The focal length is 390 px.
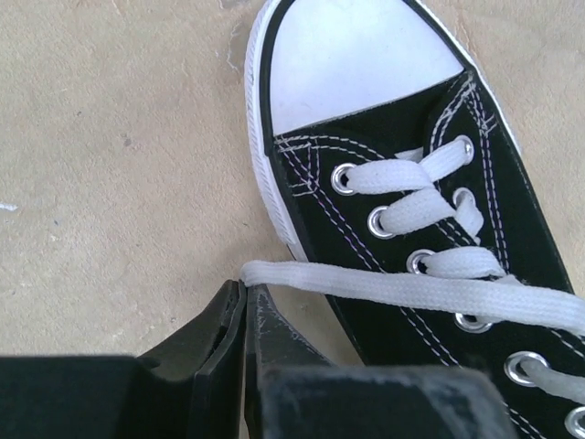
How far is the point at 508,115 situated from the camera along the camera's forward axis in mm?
171

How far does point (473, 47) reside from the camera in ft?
0.56

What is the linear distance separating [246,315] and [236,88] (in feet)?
0.32

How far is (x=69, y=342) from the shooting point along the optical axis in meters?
0.14

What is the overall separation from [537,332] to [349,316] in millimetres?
49

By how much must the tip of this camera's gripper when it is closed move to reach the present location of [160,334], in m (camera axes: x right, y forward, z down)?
(-0.033, 0.000, 0.018)

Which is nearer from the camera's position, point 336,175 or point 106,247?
point 336,175

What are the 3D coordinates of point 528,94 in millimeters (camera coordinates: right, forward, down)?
(100, 173, -53)

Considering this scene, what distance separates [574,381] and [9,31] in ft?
0.72

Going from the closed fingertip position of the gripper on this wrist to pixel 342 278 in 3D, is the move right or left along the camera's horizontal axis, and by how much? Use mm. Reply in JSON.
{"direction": "right", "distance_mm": 32}

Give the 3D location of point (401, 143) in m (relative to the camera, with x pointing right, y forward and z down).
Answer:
(0.034, 0.124, -0.024)

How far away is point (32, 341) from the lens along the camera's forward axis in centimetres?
14.1

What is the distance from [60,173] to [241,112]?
2.95 inches

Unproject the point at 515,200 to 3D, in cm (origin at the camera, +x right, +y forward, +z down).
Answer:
(7.6, 13.8, -0.6)

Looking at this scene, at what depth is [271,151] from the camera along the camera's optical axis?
0.407ft

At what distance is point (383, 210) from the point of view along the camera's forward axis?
117 mm

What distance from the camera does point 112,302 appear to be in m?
0.15

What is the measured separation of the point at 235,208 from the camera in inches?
6.07

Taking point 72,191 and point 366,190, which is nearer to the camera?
point 366,190

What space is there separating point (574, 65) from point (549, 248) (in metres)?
0.09

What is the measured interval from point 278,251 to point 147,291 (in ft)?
0.17

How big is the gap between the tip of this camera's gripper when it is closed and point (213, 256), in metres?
0.02

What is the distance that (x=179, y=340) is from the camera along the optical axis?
0.279ft

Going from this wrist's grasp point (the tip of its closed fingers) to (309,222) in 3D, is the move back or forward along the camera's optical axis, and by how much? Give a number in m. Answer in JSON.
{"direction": "back", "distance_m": 0.024}

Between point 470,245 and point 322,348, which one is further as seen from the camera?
point 322,348
